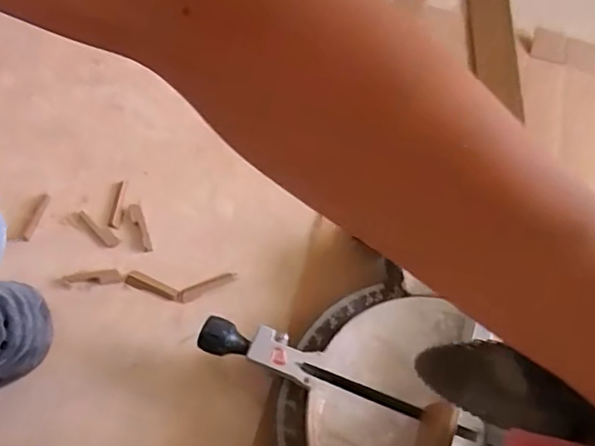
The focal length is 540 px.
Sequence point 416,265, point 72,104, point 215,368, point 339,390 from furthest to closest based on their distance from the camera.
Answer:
point 72,104 → point 215,368 → point 339,390 → point 416,265

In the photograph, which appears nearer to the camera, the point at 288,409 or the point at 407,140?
the point at 407,140

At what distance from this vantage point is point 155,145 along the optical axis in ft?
2.54

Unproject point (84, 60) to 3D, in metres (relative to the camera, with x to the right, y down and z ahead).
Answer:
(-0.298, -0.226, 0.747)

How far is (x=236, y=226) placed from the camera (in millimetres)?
681

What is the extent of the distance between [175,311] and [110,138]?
11.61 inches

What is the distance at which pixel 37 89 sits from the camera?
0.78 metres

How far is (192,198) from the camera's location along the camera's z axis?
69.9 centimetres

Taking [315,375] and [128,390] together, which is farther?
[128,390]

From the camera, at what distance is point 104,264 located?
2.178 feet

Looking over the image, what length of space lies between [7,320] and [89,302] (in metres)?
0.10

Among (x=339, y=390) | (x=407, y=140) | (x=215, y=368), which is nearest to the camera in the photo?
(x=407, y=140)

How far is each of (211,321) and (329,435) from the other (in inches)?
6.49

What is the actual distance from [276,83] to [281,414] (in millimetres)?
441

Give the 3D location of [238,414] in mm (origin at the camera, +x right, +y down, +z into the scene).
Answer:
(-68, 222, 620)

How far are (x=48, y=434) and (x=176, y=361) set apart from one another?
0.17 metres

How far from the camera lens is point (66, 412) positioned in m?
0.64

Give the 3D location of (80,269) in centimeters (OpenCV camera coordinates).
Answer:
(-26.7, 5.7, 65.8)

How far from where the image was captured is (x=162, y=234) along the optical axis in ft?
2.24

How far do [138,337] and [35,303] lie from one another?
0.397 feet

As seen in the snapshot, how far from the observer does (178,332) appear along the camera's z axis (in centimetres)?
64.2

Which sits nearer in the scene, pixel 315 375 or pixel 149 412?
pixel 315 375

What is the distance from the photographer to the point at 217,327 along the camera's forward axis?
0.56 m
